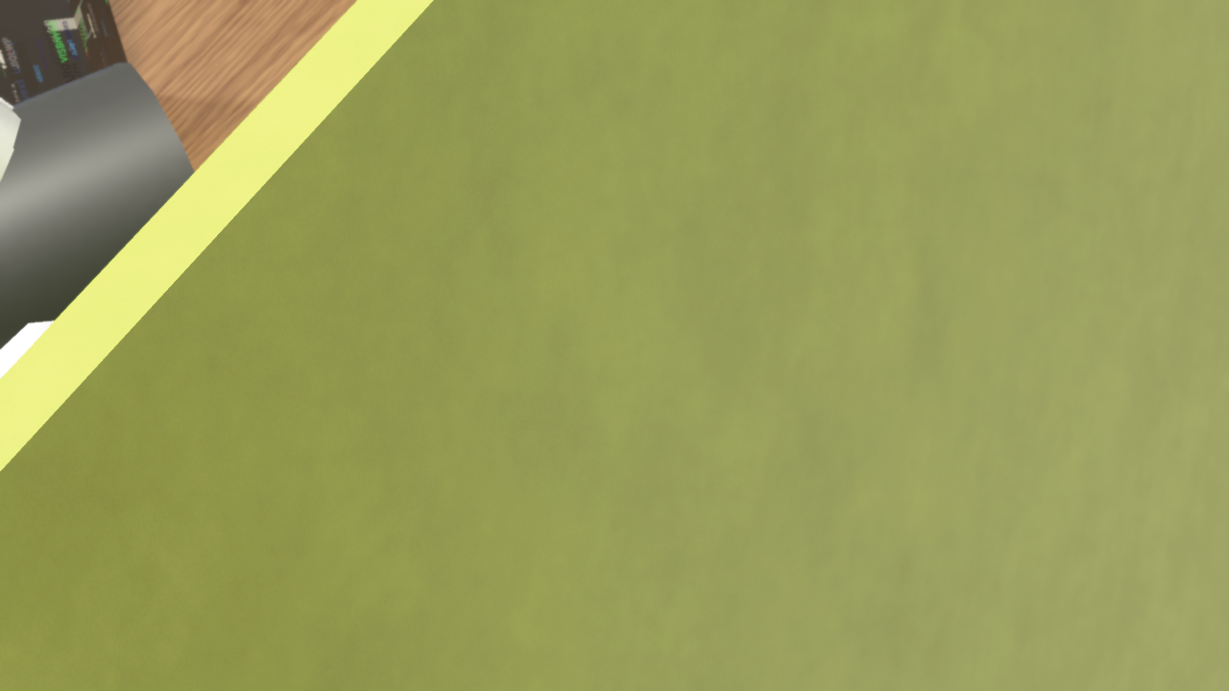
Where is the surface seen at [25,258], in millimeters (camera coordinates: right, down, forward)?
(-180, -27, 1114)

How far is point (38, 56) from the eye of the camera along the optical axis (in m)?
1.753

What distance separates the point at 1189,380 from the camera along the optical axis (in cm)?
144.2

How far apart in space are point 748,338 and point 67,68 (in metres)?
0.747

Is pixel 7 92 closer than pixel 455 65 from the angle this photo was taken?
No

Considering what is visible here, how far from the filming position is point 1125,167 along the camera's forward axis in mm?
1344

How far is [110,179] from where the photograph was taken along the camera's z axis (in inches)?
44.23

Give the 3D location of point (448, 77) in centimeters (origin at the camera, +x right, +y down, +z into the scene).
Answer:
(-4.2, -6.7, 91.3)

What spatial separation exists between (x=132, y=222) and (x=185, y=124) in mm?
678

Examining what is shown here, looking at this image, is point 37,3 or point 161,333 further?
point 37,3

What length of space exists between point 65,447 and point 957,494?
513 mm

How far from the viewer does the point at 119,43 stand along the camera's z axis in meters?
1.804

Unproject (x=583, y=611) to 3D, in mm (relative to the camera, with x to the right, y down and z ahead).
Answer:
(-9, 75, 1020)

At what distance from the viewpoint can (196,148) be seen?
69.88 inches

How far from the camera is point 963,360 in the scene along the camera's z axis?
48.63 inches

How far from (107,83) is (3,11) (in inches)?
24.00

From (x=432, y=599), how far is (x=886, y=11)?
29.0 cm

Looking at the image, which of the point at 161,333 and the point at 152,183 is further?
the point at 152,183

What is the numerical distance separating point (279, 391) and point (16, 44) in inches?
36.23

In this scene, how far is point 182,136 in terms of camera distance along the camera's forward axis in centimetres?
178.6

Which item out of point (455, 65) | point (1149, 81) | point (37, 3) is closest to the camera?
point (455, 65)

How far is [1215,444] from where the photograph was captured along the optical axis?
1.482m

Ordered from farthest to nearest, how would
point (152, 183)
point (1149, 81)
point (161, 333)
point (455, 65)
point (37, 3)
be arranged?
point (37, 3), point (1149, 81), point (152, 183), point (455, 65), point (161, 333)
